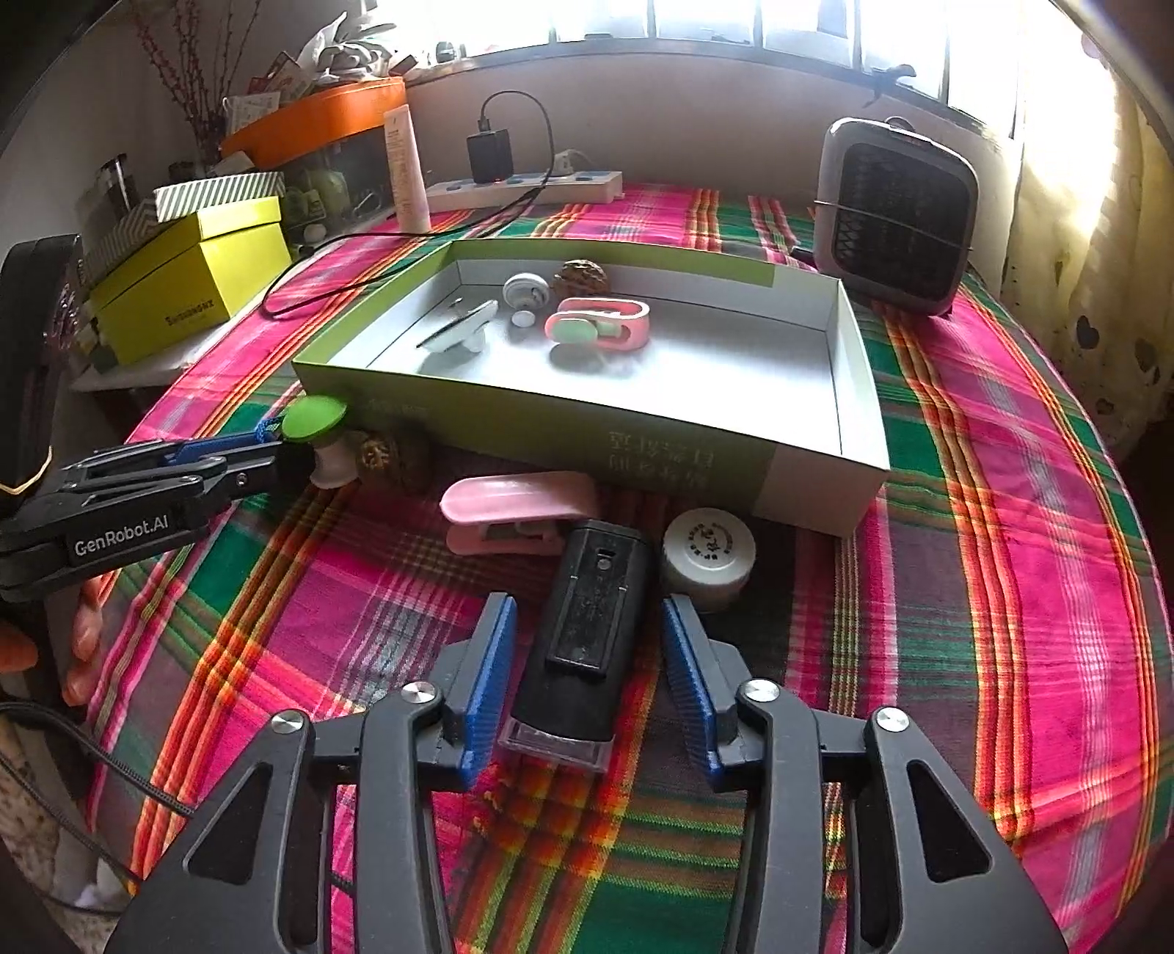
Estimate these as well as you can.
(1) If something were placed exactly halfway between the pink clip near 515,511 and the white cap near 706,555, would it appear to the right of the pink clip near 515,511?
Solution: yes
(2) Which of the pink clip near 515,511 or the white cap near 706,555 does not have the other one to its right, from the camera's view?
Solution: the white cap
